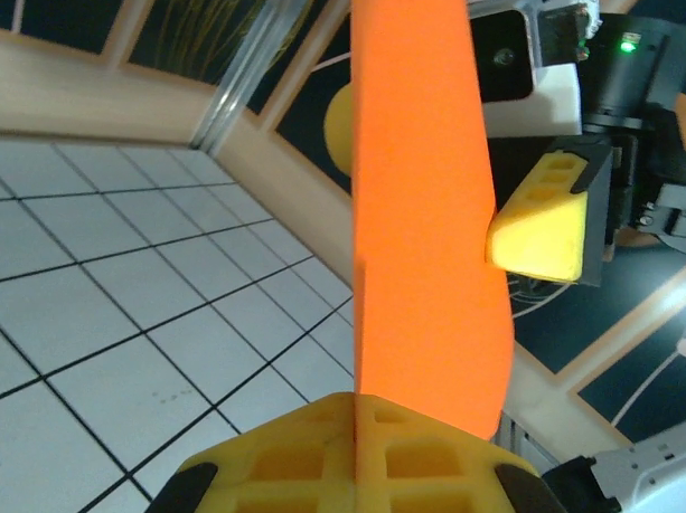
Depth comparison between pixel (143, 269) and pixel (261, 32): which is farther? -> pixel (261, 32)
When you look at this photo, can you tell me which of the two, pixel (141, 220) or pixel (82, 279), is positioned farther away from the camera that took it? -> pixel (141, 220)
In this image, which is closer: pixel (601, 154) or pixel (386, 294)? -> pixel (386, 294)
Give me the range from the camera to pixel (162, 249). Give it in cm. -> 54.1
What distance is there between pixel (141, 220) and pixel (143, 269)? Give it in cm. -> 9.4
